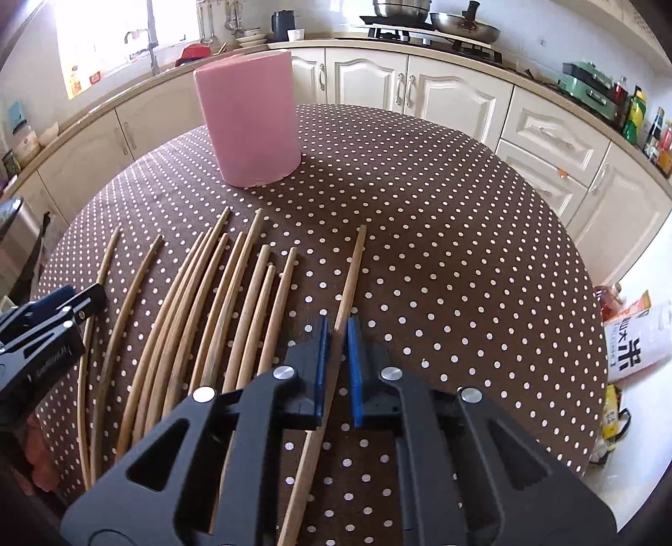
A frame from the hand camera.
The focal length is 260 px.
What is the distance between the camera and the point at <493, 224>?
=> 18.0 cm
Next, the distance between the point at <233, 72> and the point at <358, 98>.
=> 107.6 cm
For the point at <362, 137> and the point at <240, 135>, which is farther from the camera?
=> The point at <362, 137>
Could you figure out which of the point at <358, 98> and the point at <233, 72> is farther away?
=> The point at <358, 98>
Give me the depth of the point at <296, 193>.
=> 20.5 cm
